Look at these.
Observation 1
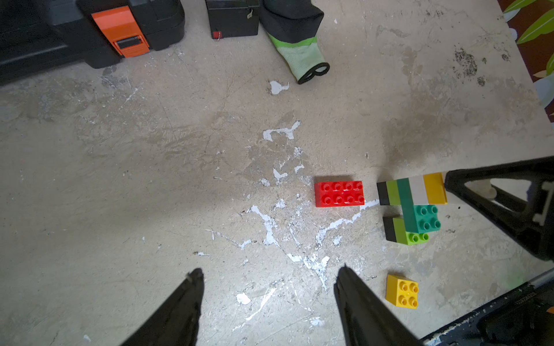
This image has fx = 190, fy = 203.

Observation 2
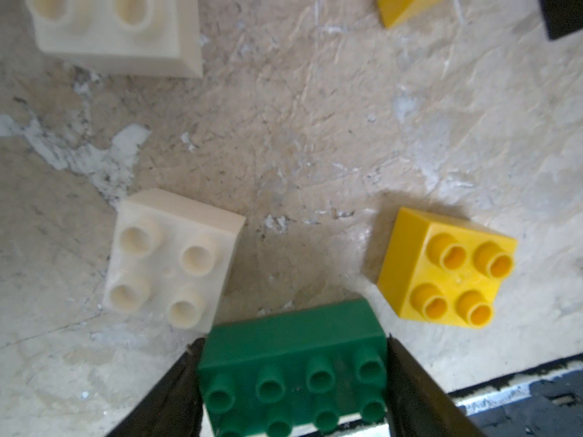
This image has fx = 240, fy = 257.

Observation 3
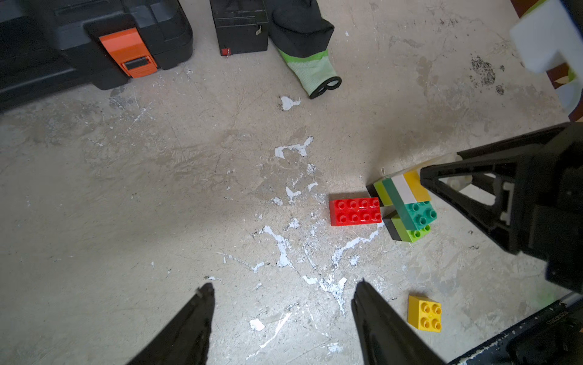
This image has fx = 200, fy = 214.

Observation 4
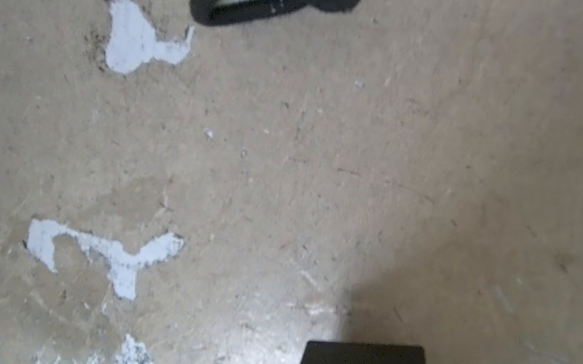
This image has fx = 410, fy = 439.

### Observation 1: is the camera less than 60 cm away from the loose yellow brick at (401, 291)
yep

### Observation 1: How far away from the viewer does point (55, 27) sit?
The depth is 18.5 cm.

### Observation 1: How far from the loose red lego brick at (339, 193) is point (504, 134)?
Around 37.0 cm, point to point.

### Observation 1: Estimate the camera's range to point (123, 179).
It's roughly 23.5 cm from the lens.

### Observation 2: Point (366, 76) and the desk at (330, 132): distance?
That's roughly 2.0 cm.

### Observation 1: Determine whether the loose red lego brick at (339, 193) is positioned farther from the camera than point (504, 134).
nope

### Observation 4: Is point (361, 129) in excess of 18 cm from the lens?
nope

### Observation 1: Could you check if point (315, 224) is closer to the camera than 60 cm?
yep

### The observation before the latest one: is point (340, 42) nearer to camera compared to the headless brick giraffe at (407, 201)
nope

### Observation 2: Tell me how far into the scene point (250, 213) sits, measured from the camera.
8.9 cm from the camera.

